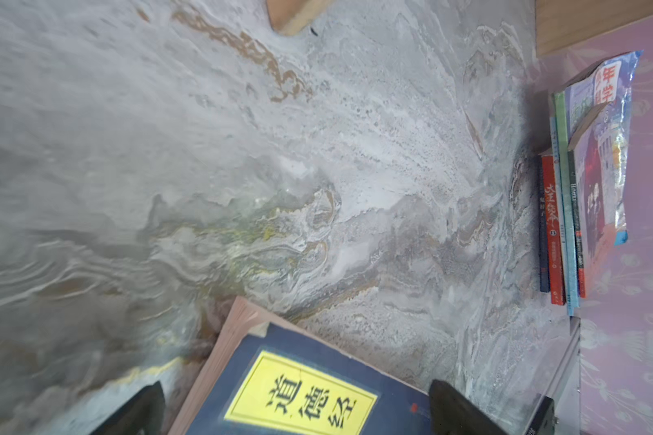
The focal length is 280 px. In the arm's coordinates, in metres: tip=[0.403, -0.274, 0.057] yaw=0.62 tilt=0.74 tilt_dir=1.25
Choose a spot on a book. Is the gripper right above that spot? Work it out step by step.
Book: pixel (554, 225)
Spot straight below the gripper: (259, 364)
Gap right in the image ~ 0.429 m
Gap up in the image ~ 0.050 m
Image right, in the arm's axes = (cos(yaw), sin(yaw)) = (cos(0.62), sin(0.62)) = (0.814, 0.581)
Image up, in the arm's axes = (-sin(yaw), cos(yaw)) = (-0.581, 0.814)
Move = gap right * image right + gap up * image up = 0.429 * (0.814, 0.581) + 0.050 * (-0.581, 0.814) = (0.320, 0.290) m
Target = tip + move = (0.403, -0.274) + (0.320, 0.290) = (0.723, 0.016) m
Distance to move = sqrt(0.320**2 + 0.290**2) = 0.432 m
Lined up (within 0.02 m)? 0.432 >= 0.02, so no
